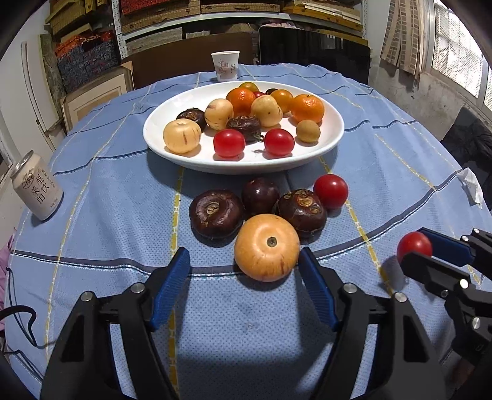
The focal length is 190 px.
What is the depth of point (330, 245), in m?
0.135
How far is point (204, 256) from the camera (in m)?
0.135
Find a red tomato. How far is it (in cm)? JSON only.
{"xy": [331, 191], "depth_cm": 14.1}
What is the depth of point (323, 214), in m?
0.131
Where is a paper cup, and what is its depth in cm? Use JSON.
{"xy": [225, 66], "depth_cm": 37.9}
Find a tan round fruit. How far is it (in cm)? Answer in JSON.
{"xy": [267, 248], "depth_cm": 10.8}
